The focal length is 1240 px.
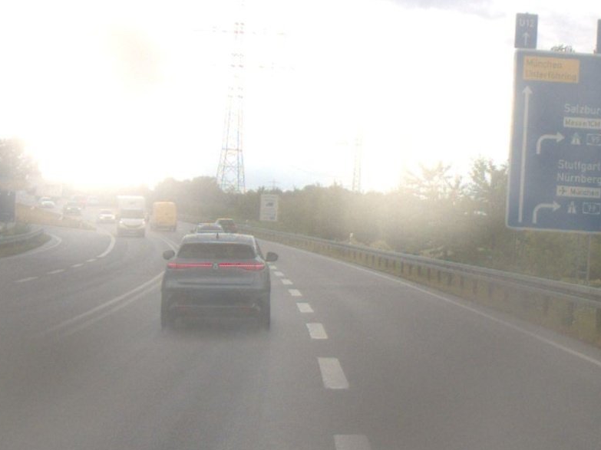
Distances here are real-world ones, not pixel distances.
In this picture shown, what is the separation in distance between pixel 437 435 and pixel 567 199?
2444 cm

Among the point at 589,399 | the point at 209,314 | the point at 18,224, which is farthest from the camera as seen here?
the point at 18,224

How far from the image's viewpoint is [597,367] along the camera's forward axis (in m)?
14.6

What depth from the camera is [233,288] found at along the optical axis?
1866cm

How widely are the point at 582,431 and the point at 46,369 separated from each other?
21.9ft

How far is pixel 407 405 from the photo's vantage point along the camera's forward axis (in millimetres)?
11150

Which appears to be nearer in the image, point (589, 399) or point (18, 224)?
point (589, 399)

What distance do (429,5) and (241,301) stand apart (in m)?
16.5

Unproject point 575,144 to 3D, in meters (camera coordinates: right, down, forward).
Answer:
(7.38, -2.07, 33.02)

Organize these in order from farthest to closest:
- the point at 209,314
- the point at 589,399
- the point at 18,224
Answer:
the point at 18,224, the point at 209,314, the point at 589,399

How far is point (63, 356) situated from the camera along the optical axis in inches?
616

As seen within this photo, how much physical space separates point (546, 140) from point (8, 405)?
23700 millimetres

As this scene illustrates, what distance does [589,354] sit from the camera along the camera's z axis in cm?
1627

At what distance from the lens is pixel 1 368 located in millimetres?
14209

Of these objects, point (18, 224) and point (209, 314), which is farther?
point (18, 224)

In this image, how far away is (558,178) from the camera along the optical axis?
3302 cm

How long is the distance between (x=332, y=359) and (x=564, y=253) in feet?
110

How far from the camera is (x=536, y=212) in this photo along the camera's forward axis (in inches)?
1299

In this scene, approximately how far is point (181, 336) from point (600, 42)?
18.6 meters

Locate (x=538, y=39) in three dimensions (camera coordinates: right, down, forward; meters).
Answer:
(6.37, -4.74, 32.98)

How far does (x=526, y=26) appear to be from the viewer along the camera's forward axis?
33.0 metres

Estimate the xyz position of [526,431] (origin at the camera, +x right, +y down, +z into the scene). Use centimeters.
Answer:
(180, 157, 980)
